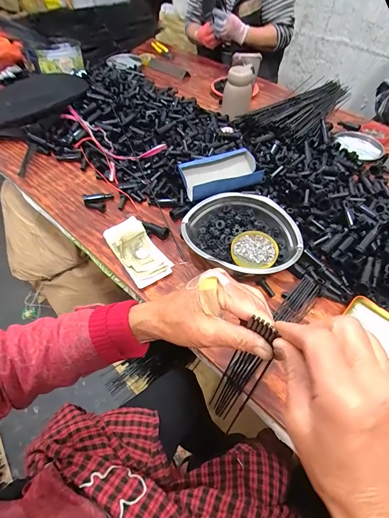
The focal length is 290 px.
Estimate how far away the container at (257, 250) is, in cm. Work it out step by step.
Endpoints: (230, 250), (279, 250)
Real size ≈ 9.2 cm
Size in pixels = 279 − 230 = 49 px
Distance = focal length × real size / size in pixels = 290 × 9.2 / 49 = 54.4 cm
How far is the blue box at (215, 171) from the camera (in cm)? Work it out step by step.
Endpoints: (186, 191), (263, 171)
Real size ≈ 17.3 cm
Size in pixels = √((263 − 186)² + (191 − 171)²) = 80 px
Distance = focal length × real size / size in pixels = 290 × 17.3 / 80 = 62.7 cm
